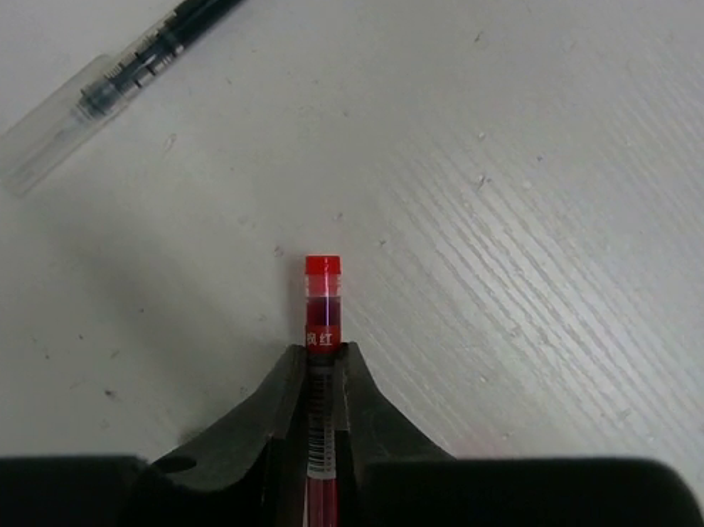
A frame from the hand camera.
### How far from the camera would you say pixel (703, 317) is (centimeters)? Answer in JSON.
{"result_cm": 17.1}

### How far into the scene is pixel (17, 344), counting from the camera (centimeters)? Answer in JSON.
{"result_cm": 15.7}

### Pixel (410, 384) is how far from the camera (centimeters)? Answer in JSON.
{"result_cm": 16.4}

